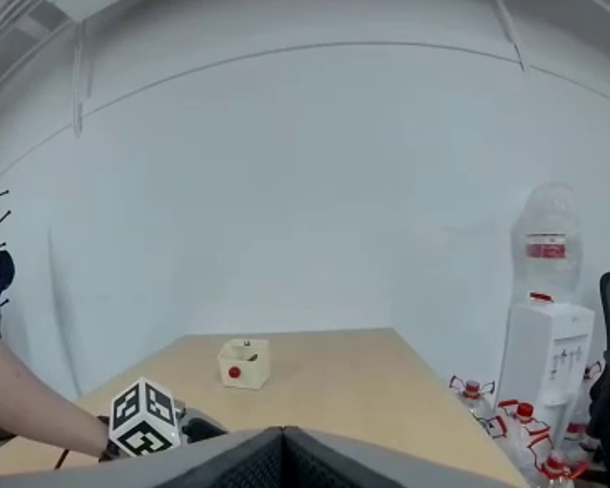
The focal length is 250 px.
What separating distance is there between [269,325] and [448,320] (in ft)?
2.79

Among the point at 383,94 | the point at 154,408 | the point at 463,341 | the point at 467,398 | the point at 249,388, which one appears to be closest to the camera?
the point at 154,408

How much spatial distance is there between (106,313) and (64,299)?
1.379 ft

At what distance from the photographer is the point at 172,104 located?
1220mm

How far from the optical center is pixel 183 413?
290 millimetres

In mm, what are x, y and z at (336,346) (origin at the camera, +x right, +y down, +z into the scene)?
(123, 376, 879)

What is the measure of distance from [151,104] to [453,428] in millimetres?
1831

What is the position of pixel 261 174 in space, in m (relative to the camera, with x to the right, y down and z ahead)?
(-0.195, -0.323, 1.164)

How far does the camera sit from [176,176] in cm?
119.3

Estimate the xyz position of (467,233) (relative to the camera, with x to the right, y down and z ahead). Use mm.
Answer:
(749, -76, 1095)

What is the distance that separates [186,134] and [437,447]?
4.973ft

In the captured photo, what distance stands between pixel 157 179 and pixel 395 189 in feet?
3.78

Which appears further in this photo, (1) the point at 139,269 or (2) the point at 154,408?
(1) the point at 139,269

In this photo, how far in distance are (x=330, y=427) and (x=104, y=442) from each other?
40.3 centimetres

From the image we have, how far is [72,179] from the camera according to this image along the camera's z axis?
4.112ft

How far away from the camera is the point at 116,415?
0.712 ft

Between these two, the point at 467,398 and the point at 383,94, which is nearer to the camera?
the point at 467,398

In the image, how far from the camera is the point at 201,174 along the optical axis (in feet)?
3.88

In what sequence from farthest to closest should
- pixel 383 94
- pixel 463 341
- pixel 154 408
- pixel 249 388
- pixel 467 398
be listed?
pixel 383 94 → pixel 463 341 → pixel 467 398 → pixel 249 388 → pixel 154 408

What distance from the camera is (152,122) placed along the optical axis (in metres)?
1.22

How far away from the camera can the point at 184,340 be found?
1045mm

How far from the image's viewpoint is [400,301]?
43.15 inches

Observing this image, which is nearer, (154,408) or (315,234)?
(154,408)
